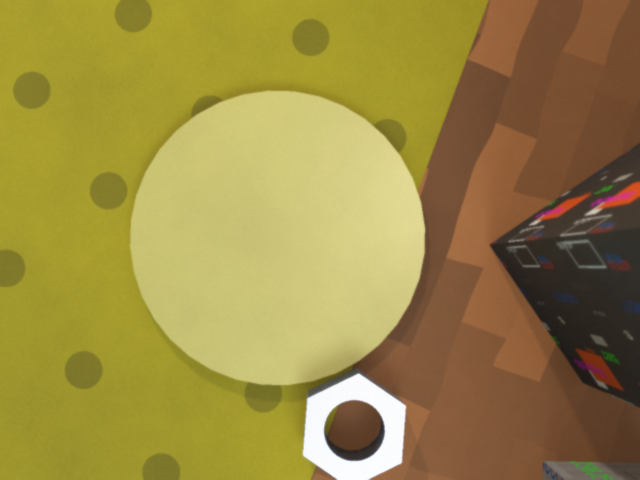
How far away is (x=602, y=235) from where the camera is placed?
18.1 cm

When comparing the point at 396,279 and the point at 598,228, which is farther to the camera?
the point at 396,279

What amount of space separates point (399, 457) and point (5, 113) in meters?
0.179

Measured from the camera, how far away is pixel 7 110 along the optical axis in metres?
0.296

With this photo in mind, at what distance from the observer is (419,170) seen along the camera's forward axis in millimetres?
297

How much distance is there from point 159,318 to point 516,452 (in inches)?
5.19

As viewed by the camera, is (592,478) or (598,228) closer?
(598,228)

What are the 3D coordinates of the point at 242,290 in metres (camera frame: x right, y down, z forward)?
(-0.027, 0.017, 0.291)

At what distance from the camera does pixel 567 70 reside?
0.978 ft

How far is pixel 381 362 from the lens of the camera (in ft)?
0.966

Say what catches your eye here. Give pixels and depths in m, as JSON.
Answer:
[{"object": "nut", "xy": [366, 456], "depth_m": 0.280}]

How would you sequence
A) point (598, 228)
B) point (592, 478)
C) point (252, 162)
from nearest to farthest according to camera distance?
point (598, 228), point (592, 478), point (252, 162)

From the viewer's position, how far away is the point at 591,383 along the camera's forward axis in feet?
0.924

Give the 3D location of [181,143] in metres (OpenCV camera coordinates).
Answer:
(-0.048, -0.033, 0.292)

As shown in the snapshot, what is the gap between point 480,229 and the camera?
296 millimetres

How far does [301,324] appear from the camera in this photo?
0.290 m

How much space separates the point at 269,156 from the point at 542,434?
135mm

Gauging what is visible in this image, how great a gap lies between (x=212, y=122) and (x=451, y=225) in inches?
3.56
